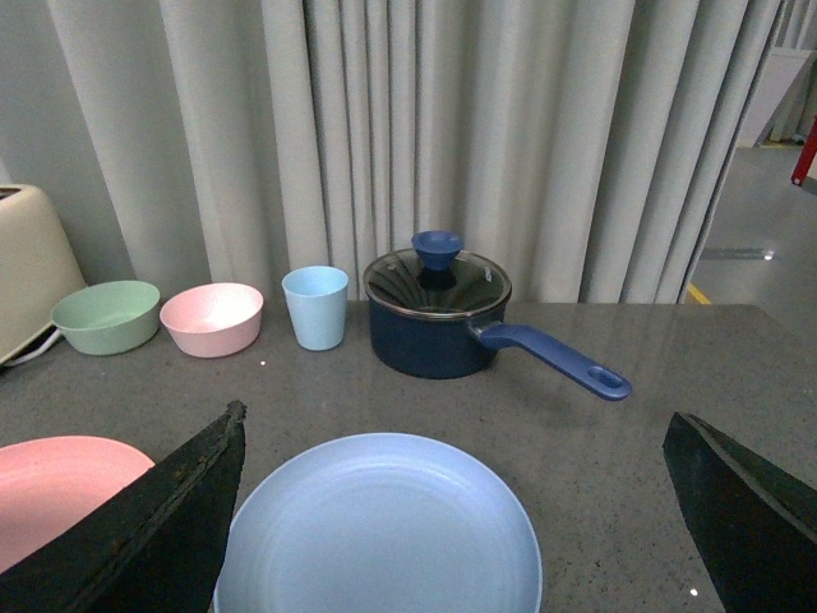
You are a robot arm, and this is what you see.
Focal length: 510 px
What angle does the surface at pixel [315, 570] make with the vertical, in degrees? 87
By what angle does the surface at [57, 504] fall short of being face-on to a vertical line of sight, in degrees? 6
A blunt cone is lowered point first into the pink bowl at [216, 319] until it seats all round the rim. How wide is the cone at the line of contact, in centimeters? 11.6
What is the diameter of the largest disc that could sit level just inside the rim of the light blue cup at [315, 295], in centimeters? 8.0
